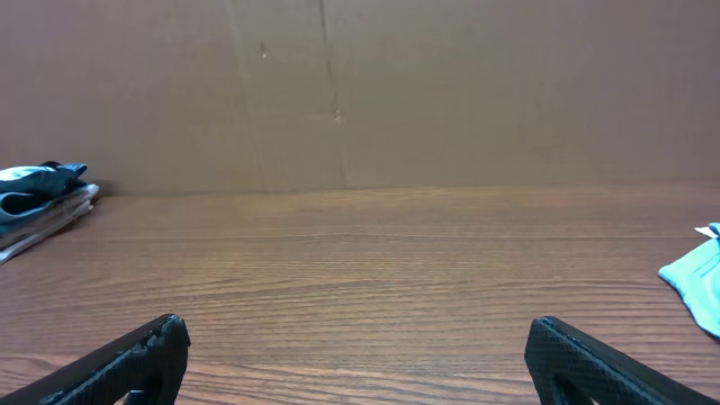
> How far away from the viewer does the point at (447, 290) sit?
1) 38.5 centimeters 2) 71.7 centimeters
1)
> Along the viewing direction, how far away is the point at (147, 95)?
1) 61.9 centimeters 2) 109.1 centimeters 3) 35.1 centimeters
1)
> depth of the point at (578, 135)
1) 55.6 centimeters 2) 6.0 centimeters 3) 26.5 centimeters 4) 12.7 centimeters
1)
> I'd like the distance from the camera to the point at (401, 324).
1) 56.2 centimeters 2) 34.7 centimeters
2)
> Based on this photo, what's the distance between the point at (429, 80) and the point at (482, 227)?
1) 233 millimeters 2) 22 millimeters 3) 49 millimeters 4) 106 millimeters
1)
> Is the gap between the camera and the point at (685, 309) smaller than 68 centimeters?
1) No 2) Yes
2)
